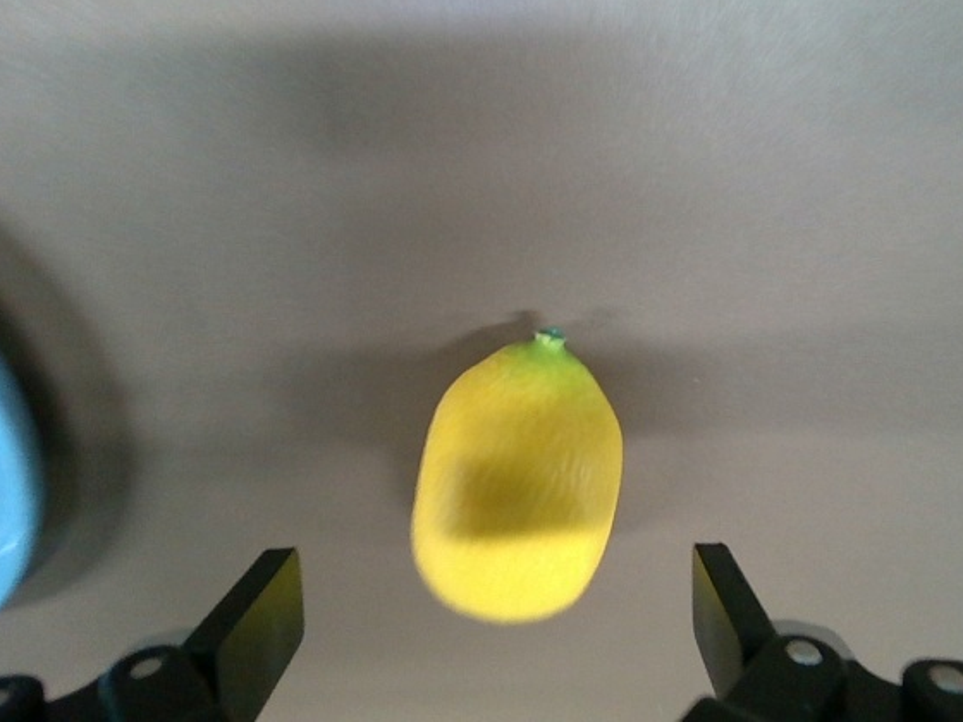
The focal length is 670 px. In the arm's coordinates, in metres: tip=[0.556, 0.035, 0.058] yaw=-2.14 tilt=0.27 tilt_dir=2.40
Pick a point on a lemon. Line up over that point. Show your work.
Lemon: pixel (521, 468)
Where the gripper would land: (504, 507)
Offset right in the image: about 0.004 m
Offset up in the image: about 0.010 m
Image right, in the arm's axes = (cos(yaw), sin(yaw)) = (cos(-2.14), sin(-2.14)) = (-0.539, -0.842)
Image up, in the arm's axes = (-sin(yaw), cos(yaw)) = (0.842, -0.539)
Move = offset right * image right + offset up * image up = 0.004 * (-0.539, -0.842) + 0.010 * (0.842, -0.539) = (0.006, -0.009) m
Target = tip + move = (0.556, 0.035) + (0.006, -0.009) = (0.562, 0.026) m
Distance to move = sqrt(0.006^2 + (-0.009)^2) = 0.011 m
Already lined up (within 0.02 m)? 0.011 < 0.02, so yes
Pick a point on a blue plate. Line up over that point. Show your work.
Blue plate: pixel (16, 494)
Where the gripper would land: (504, 507)
Offset right in the image: about -0.166 m
Offset up in the image: about -0.019 m
Image right, in the arm's axes = (cos(yaw), sin(yaw)) = (cos(-2.14), sin(-2.14)) = (-0.539, -0.842)
Image up, in the arm's axes = (-sin(yaw), cos(yaw)) = (0.842, -0.539)
Move = offset right * image right + offset up * image up = -0.166 * (-0.539, -0.842) + (-0.019) * (0.842, -0.539) = (0.073, 0.150) m
Target = tip + move = (0.556, 0.035) + (0.073, 0.150) = (0.629, 0.185) m
Distance to move = sqrt(0.073^2 + 0.150^2) = 0.167 m
Already lined up (within 0.02 m)? 0.167 >= 0.02, so no
